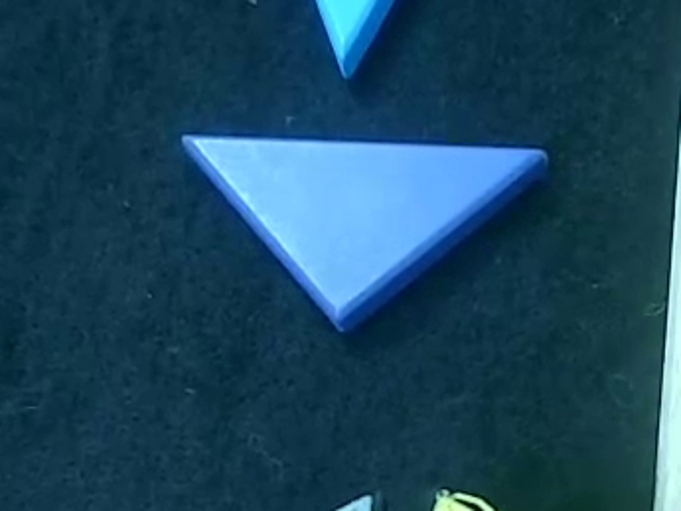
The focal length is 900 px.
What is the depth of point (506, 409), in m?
0.152
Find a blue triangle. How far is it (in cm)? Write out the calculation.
Pixel: (356, 216)
Endpoints: (358, 323), (365, 143)
Span in the image = √((365 − 358)² + (323 − 143)²) = 180 px
Actual span ≈ 3.2 cm
Distance from the camera = focal length × actual span / span in the image = 900 × 3.2 / 180 = 16.0 cm
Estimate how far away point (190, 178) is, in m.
0.168
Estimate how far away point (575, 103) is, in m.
0.165
